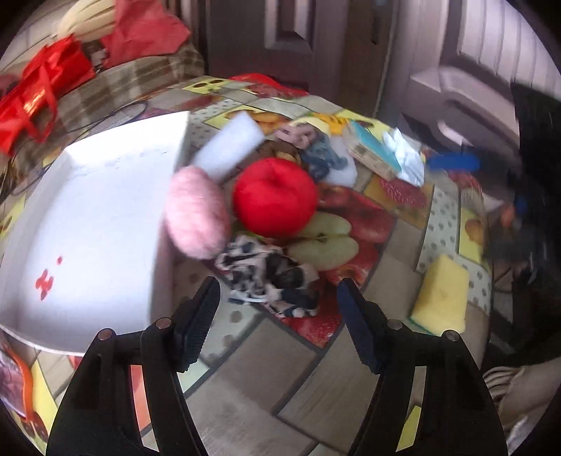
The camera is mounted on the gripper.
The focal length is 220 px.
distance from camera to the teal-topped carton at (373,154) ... 207 millimeters
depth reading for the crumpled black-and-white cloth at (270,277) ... 124 millimeters
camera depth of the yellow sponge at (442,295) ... 125 millimeters
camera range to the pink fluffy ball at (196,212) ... 130 millimeters
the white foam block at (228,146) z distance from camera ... 184 millimeters
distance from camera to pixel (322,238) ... 180 millimeters
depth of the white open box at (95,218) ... 180 millimeters
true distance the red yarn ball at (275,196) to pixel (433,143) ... 591 millimeters
